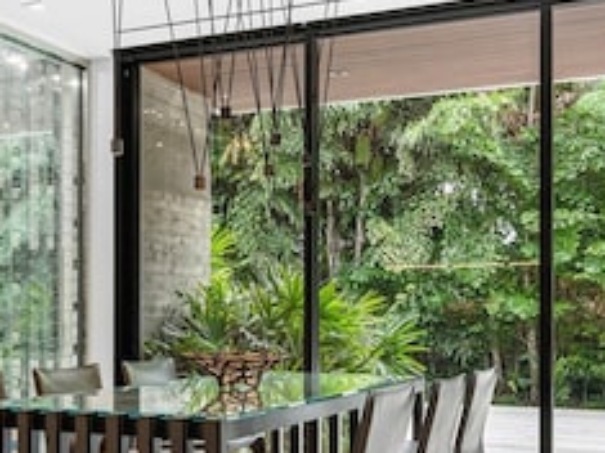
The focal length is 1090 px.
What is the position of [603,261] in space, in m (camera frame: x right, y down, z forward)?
(1.38, 0.18, 5.44)

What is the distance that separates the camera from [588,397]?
542 centimetres

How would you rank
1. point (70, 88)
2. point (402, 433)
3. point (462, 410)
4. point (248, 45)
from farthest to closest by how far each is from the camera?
point (70, 88), point (248, 45), point (462, 410), point (402, 433)

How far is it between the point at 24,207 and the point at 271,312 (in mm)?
1454

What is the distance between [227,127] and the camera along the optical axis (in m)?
6.39

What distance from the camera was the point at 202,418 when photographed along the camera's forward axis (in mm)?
2418

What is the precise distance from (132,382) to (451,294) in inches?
82.2

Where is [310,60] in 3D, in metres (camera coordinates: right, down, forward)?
(0.02, -0.88, 6.01)

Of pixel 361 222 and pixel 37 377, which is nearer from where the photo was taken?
pixel 37 377

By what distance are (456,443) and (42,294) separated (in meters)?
3.02

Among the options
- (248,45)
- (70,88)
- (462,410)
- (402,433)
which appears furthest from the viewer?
(70,88)

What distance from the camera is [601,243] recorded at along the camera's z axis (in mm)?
5451

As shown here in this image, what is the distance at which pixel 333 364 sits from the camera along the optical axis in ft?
19.2

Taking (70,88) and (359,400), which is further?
(70,88)

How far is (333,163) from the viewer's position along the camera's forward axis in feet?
19.5

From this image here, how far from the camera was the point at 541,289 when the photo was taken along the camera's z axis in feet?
17.9

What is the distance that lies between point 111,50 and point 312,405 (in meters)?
3.69

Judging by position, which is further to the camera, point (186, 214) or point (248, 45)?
point (186, 214)

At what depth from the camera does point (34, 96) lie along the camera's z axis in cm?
593

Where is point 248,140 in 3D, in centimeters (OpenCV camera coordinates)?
(-31, -48, 626)

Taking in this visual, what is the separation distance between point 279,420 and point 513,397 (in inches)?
117

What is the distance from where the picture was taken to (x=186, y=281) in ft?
20.6

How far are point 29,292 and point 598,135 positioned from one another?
116 inches
